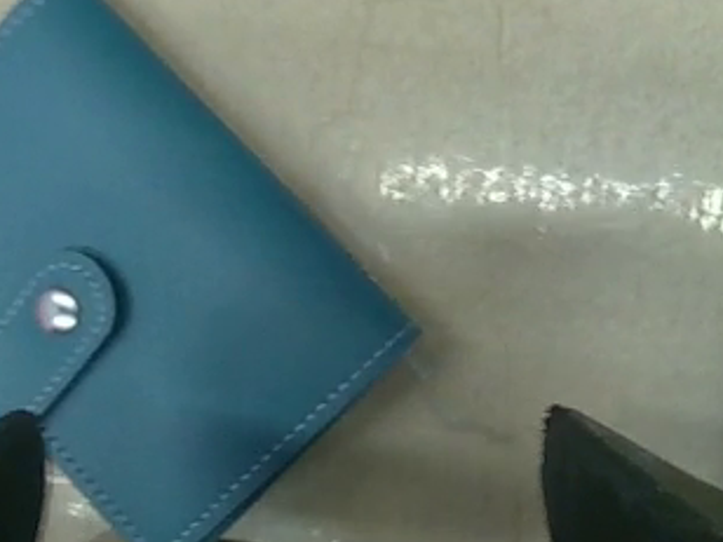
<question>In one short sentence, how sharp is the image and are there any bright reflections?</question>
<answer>The image is somewhat soft, with a bright streak of glare reflected on the surface at the right.</answer>
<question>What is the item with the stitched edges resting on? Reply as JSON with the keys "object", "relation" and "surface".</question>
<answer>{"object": "blue wallet", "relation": "on", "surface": "grayish-beige surface"}</answer>
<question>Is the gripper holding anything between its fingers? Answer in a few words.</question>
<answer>No, nothing is gripped</answer>
<question>Distance between the blue snap wallet at (142,332) and the spot at (231,200) please
No need to be exact.</question>
<answer>About 3 cm apart.</answer>
<question>What's the 3D distance the spot at (630,522) to the spot at (566,59)? No need to be exact.</question>
<answer>I'd say 11 cm.</answer>
<question>The blue snap wallet at (142,332) is how far from the camera? No need to be exact.</question>
<answer>I'd say 18 cm.</answer>
